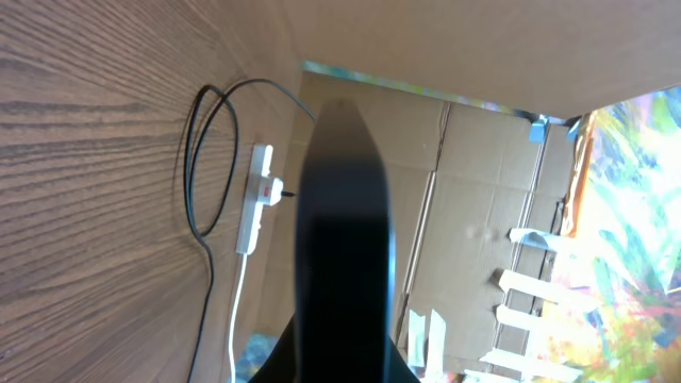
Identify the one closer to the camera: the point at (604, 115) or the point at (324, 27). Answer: the point at (324, 27)
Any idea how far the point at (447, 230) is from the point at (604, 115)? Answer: 59.0 centimeters
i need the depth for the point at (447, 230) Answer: 105.6 centimeters
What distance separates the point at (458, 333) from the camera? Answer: 108.1 centimeters
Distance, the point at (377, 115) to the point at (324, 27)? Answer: 36.7 centimeters
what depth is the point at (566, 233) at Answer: 106.1 centimeters
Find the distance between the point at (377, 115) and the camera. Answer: 102.6 centimeters
